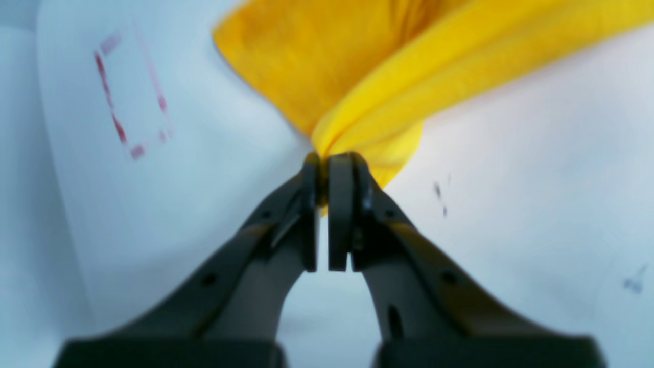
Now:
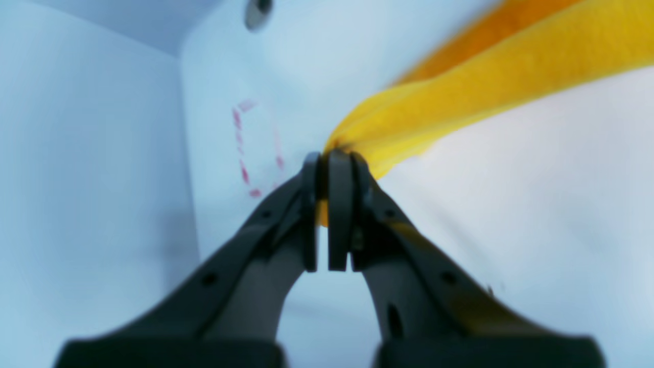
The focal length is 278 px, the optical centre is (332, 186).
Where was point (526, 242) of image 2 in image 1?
[463, 119]
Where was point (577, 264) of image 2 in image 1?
[522, 127]
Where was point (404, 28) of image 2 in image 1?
out of view
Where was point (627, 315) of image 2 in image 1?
[585, 168]
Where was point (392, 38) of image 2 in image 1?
out of view
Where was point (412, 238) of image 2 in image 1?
on the gripper
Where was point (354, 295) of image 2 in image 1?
hidden
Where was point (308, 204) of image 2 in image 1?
on the gripper
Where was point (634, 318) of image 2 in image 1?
[594, 168]
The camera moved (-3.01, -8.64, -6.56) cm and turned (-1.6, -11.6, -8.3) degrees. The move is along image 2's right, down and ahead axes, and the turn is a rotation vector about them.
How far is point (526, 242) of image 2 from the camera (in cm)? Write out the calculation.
Same point in image 1: (463, 119)
Lens distortion: small
Without the rotation = (463, 119) rotated by (1.6, 11.6, 8.3) degrees = (552, 128)
Parallax in y = 128 - 242 = -114 px
Pixels from centre = 128 - 186 = -58 px
Depth = (focal length * move down - pixels from centre * move ahead) / parallax = (278 * (-8.64) - (-58) * (-6.56)) / (-114) = (-2401.92 - 380.48) / (-114) = -2782.4 / (-114) = 24.4 cm
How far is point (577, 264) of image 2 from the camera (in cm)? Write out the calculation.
Same point in image 1: (522, 127)
Lens distortion: small
Without the rotation = (522, 127) rotated by (1.6, 11.6, 8.3) degrees = (630, 145)
Parallax in y = 145 - 264 = -119 px
Pixels from centre = 145 - 186 = -41 px
Depth = (focal length * move down - pixels from centre * move ahead) / parallax = (278 * (-8.64) - (-41) * (-6.56)) / (-119) = (-2401.92 - 268.96) / (-119) = -2670.88 / (-119) = 22.4 cm
